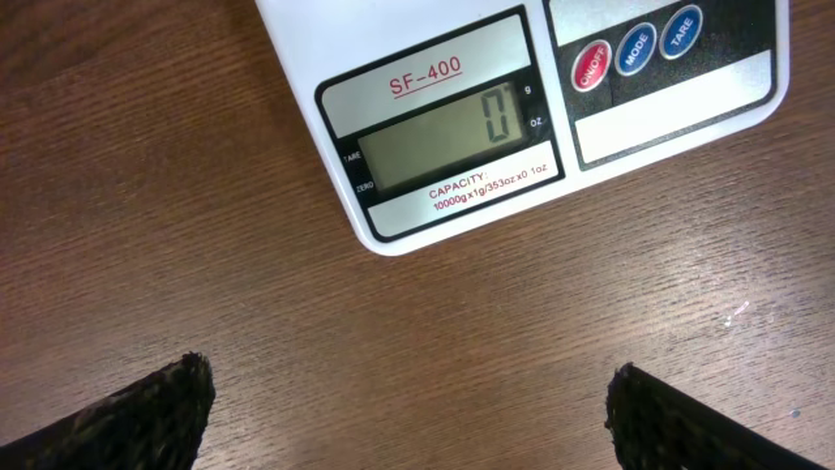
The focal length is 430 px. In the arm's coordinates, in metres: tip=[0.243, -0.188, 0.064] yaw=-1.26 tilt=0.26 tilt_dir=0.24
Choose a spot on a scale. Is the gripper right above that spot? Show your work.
Scale: at (485, 103)
Where the gripper would land: (412, 283)
Offset right in the picture ~ 0.024 m
Offset up in the picture ~ 0.067 m
Picture right, in the arm's axes = (cos(yaw), sin(yaw)) = (cos(-1.26), sin(-1.26)) = (0.306, -0.952)
Picture up, in the arm's axes = (-sin(yaw), cos(yaw)) = (0.952, 0.306)
Move = offset right * picture right + offset up * picture up = 0.024 * (0.306, -0.952) + 0.067 * (0.952, 0.306) = (0.071, -0.002) m
Target = tip + move = (0.243, -0.188) + (0.071, -0.002) = (0.314, -0.190) m
Distance to move = sqrt(0.071**2 + (-0.002)**2) = 0.071 m
Lined up (within 0.02 m)? 0.071 >= 0.02, so no
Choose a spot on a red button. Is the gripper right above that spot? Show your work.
Red button: at (592, 60)
Where the gripper would land: (412, 283)
Offset right in the picture ~ 0.057 m
Offset up in the picture ~ 0.080 m
Picture right, in the arm's axes = (cos(yaw), sin(yaw)) = (cos(-1.26), sin(-1.26)) = (0.306, -0.952)
Picture up, in the arm's axes = (-sin(yaw), cos(yaw)) = (0.952, 0.306)
Move = offset right * picture right + offset up * picture up = 0.057 * (0.306, -0.952) + 0.080 * (0.952, 0.306) = (0.094, -0.030) m
Target = tip + move = (0.243, -0.188) + (0.094, -0.030) = (0.337, -0.218) m
Distance to move = sqrt(0.094**2 + (-0.030)**2) = 0.099 m
Lined up (within 0.02 m)? 0.099 >= 0.02, so no
